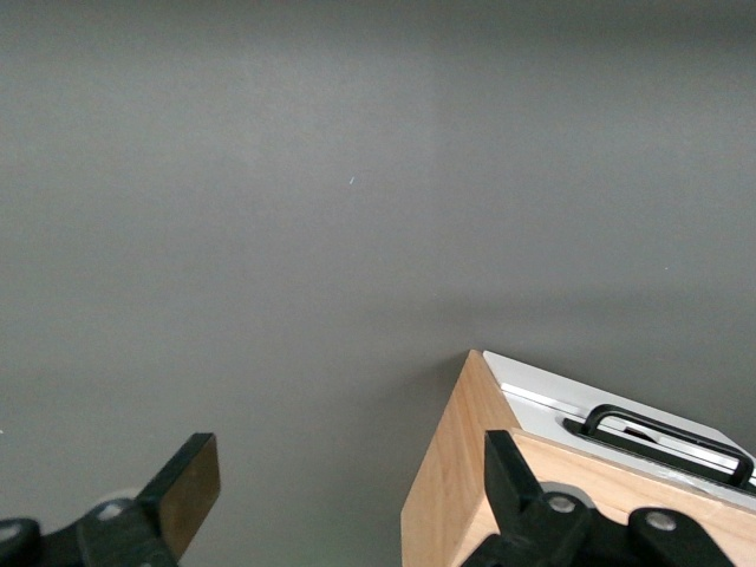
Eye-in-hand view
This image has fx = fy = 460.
Measured against the claw, the black handle seen at (670, 431) lies right.
Counting only the direction the gripper points, the black handle seen at (670, 431) is ahead of the jaw tips by 25.0 centimetres.
